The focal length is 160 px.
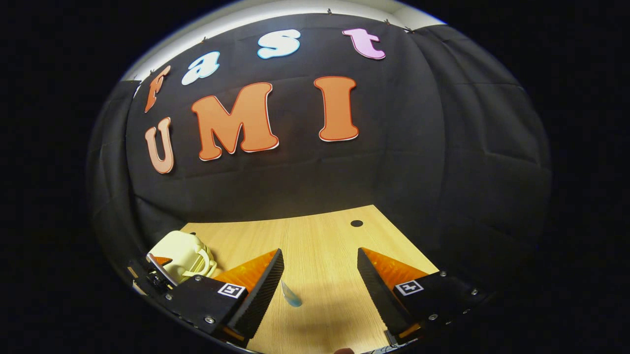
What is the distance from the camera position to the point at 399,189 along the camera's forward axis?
0.669 meters

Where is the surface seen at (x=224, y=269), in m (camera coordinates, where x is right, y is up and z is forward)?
(-0.307, -0.336, 0.391)

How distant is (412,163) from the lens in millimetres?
581

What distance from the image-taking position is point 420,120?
19.93 inches

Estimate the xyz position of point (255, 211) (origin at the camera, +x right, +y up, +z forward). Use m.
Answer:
(-0.268, -0.154, 0.666)

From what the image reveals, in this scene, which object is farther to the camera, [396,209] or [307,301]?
[396,209]

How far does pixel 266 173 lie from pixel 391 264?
0.569m

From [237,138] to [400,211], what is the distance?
33.06 inches

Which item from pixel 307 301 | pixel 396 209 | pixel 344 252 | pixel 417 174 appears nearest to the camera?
pixel 307 301

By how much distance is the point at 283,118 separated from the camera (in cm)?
51.9

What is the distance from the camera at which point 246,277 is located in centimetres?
8.7

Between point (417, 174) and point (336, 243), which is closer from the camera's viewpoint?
point (336, 243)

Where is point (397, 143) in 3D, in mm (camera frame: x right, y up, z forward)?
(346, 183, 584)

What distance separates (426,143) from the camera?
506mm

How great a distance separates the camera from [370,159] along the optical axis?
0.606 metres

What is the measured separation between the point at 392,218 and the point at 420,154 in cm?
39.6

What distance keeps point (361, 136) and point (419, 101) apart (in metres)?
0.334

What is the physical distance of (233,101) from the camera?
0.470 meters

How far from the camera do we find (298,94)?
48.9cm

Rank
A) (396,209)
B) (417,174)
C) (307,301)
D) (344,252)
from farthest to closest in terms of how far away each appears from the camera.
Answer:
(396,209)
(417,174)
(344,252)
(307,301)

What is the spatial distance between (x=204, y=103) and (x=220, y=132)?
0.588ft

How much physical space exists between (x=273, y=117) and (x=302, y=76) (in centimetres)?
21.3

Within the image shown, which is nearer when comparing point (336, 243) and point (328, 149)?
point (336, 243)
